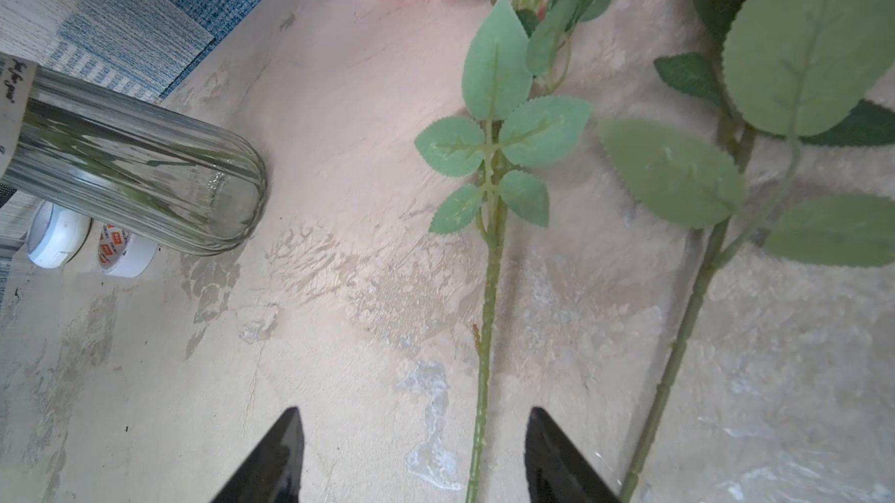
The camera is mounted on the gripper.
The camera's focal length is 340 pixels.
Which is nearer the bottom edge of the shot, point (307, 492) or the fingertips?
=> Point (307, 492)
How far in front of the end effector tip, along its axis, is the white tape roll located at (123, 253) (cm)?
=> 25.4 cm
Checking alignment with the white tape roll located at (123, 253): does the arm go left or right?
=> Left
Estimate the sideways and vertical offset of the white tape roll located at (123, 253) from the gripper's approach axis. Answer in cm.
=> 32.7 cm to the left and 8.8 cm down
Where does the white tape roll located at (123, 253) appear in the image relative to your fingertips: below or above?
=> Above
